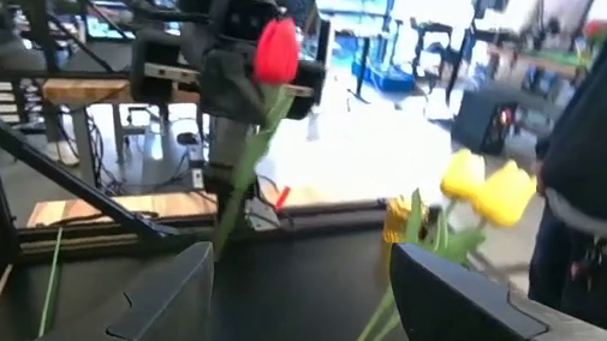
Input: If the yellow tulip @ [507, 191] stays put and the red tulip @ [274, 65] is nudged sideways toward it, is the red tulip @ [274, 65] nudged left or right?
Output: right
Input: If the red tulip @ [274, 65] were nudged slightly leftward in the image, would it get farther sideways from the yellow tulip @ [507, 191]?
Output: yes
